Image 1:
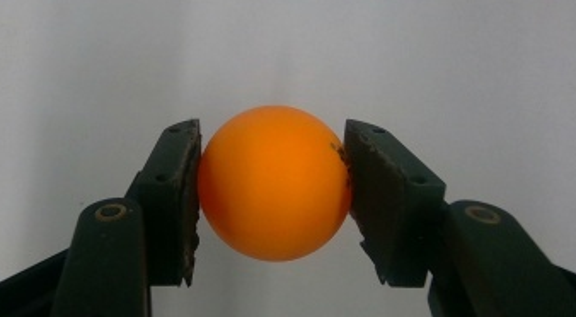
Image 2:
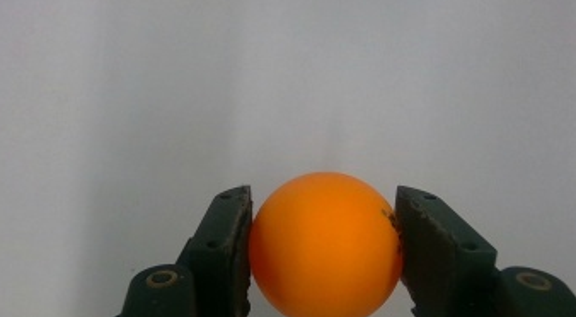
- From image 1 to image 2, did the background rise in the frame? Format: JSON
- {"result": "no"}
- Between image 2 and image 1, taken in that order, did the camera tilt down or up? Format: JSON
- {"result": "down"}
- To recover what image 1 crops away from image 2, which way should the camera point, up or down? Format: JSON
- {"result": "up"}
